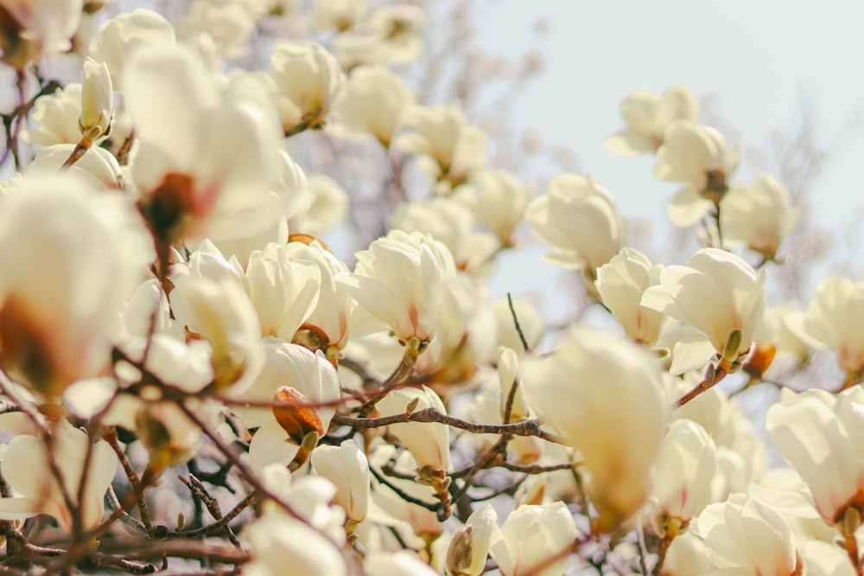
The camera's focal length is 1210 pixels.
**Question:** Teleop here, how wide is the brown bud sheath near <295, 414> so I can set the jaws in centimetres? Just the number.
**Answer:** 2.2

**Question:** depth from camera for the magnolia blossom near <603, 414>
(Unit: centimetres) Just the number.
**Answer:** 52.5

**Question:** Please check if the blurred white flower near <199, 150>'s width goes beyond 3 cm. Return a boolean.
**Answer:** true

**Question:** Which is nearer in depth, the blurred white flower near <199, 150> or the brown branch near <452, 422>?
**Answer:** blurred white flower

